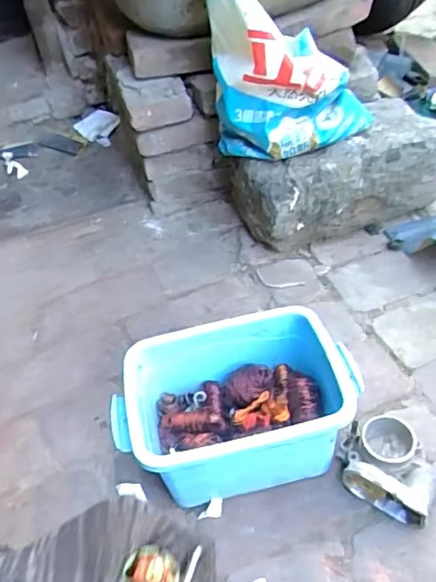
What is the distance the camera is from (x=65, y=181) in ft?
4.06

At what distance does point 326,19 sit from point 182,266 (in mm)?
510

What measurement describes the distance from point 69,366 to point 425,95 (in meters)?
0.95

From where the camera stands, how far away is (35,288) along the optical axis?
3.421ft

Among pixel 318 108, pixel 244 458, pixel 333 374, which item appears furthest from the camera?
pixel 318 108

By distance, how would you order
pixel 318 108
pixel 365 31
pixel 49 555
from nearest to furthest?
pixel 49 555 < pixel 318 108 < pixel 365 31

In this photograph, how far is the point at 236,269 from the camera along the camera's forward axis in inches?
38.96

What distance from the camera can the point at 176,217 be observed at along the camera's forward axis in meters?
1.12

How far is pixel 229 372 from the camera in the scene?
766 mm

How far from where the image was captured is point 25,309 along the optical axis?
100.6 cm

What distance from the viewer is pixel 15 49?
150.9cm

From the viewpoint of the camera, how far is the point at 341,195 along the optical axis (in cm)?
92.0

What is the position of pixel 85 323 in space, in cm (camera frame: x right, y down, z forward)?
(-23.4, 5.8, 95.4)

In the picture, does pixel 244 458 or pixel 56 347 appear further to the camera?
pixel 56 347

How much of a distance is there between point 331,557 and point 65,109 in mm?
1178

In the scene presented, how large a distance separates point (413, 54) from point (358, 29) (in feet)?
0.57

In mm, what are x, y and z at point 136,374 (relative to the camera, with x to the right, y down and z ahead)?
(-109, 113, 721)

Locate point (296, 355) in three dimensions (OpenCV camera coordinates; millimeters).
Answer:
(110, 91, 753)

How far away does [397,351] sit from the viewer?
33.11 inches

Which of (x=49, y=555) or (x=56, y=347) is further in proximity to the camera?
(x=56, y=347)

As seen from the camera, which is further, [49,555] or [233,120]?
[233,120]

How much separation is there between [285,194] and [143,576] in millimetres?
738

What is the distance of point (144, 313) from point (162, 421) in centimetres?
27.0
